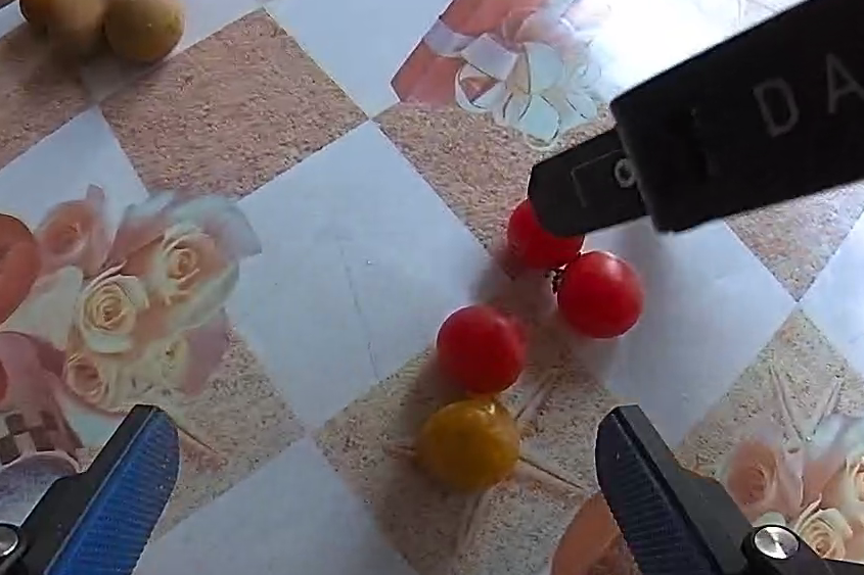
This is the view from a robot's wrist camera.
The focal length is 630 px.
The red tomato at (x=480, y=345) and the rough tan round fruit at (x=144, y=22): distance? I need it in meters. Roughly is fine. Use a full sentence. distance from the red tomato at (x=480, y=345) to the rough tan round fruit at (x=144, y=22) is roughly 0.14 m
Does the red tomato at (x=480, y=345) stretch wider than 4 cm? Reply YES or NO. NO.
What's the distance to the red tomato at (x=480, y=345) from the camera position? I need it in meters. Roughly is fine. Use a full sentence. Relative to the camera, the red tomato at (x=480, y=345) sits at a depth of 0.14 m.
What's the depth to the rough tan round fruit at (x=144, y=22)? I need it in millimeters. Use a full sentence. From where the picture was taken, the rough tan round fruit at (x=144, y=22) is about 180 mm away.
